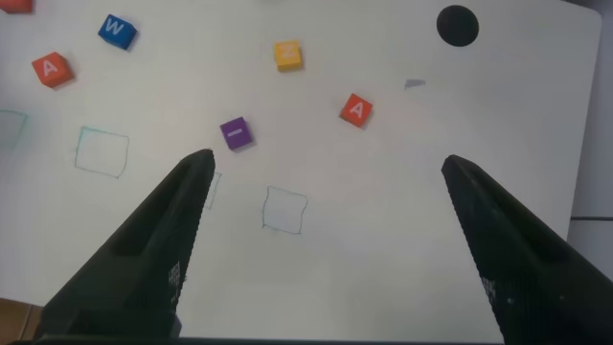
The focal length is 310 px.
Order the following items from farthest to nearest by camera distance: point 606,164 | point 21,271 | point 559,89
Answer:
1. point 559,89
2. point 606,164
3. point 21,271

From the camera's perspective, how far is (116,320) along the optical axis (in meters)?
0.07

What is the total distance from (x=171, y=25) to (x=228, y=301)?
1.136 feet

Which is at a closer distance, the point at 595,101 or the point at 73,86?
the point at 73,86

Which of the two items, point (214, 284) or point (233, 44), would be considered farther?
point (233, 44)

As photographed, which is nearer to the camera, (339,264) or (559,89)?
(339,264)

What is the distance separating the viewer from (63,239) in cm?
35.6

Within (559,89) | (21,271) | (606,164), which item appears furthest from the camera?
(559,89)

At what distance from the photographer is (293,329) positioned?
1.198 feet

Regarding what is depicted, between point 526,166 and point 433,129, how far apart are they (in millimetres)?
133

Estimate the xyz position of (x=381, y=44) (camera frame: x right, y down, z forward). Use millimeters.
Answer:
(102, -173, 407)

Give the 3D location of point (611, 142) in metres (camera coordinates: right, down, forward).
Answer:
(0.390, -0.043, 0.391)

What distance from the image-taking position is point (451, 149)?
40.0 centimetres

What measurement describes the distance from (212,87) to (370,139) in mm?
208

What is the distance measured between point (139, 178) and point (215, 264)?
0.448ft

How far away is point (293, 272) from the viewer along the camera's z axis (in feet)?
1.22

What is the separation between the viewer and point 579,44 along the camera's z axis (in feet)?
1.40

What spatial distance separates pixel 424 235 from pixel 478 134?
15.1 cm

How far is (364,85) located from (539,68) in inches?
9.70

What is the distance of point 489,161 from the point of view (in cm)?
40.2

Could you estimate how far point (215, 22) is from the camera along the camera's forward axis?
393mm

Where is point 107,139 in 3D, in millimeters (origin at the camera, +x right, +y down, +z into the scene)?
(-235, -44, 370)

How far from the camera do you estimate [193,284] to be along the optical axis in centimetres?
36.2
